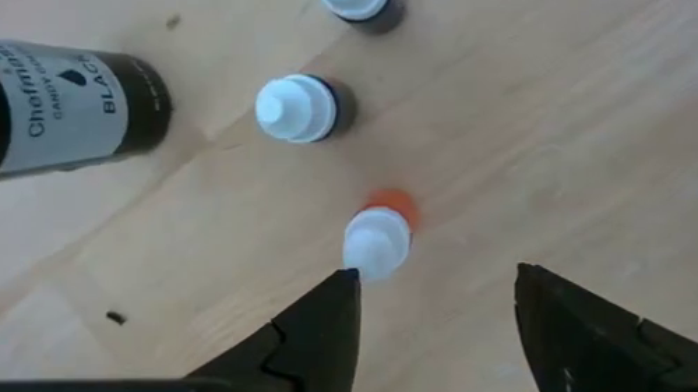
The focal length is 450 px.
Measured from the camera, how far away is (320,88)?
0.379ft

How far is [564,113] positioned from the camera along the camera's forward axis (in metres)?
0.131

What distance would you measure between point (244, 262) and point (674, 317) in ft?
0.480

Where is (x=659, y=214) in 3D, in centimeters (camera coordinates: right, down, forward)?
(9.6, 0.6, 13.1)

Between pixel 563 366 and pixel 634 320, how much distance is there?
0.050 feet

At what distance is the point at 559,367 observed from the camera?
0.260ft

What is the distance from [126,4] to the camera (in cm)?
15.4

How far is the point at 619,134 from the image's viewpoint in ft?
0.424

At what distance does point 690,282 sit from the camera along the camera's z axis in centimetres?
13.3

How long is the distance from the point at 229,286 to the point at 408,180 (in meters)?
0.077

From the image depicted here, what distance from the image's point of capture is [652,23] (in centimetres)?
12.1

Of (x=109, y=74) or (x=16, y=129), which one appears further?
(x=109, y=74)

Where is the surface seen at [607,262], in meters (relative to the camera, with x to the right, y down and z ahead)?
(0.083, 0.022, 0.138)

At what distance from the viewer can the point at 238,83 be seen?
0.498 feet

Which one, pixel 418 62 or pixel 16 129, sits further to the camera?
pixel 418 62

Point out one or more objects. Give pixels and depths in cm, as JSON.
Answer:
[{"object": "black-labelled bottle", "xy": [45, 102], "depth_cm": 11.3}, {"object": "orange-bodied bottle", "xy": [377, 239], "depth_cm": 11.1}]

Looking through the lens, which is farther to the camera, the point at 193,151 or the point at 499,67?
the point at 193,151

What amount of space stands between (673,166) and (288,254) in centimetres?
12.7
